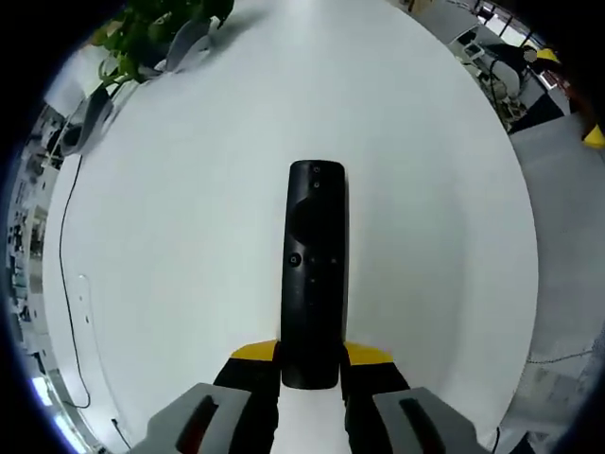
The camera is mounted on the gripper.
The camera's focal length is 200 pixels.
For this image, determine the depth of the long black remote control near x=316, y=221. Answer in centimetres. about 11.2 cm
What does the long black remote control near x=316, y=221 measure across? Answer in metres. about 0.034 m
